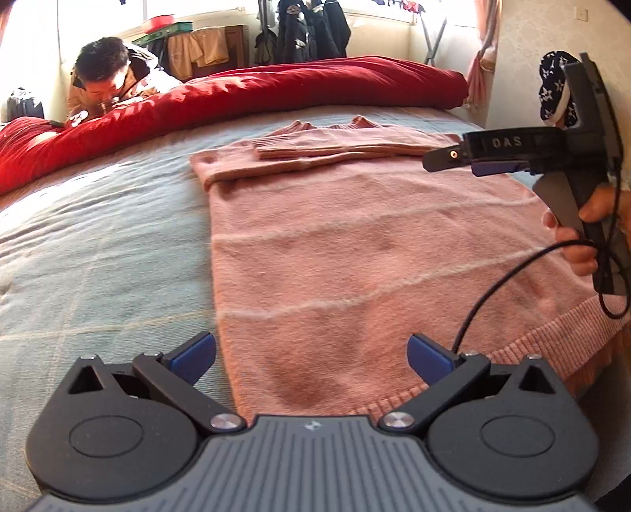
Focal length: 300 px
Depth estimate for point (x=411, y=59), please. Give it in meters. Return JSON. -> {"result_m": 2.229}
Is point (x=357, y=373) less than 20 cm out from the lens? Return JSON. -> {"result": true}
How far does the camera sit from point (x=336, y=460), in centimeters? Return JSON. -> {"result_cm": 4.8}
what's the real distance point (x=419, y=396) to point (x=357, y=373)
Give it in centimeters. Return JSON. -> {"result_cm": 10.9}
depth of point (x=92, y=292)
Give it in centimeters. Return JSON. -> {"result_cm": 22.3}
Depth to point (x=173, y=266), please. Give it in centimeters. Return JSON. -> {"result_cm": 25.0}
